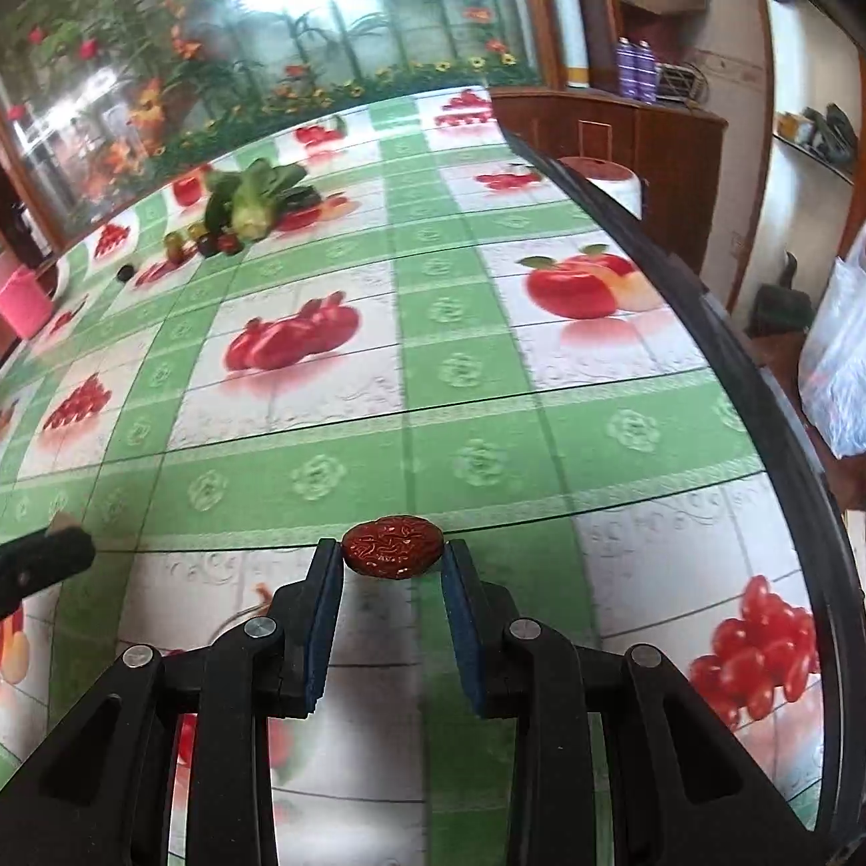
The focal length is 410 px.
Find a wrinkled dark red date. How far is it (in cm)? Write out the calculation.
Location: (392, 548)
Endpoints: (389, 516), (398, 580)
Size in pixels = sqrt((398 - 389)^2 + (580 - 516)^2) = 65 px
Physical size ≈ 1.9 cm
Distance = focal length * physical size / size in pixels = 410 * 1.9 / 65 = 12.0 cm
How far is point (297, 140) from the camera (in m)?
0.418
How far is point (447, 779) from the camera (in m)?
0.093
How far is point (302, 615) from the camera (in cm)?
8.2
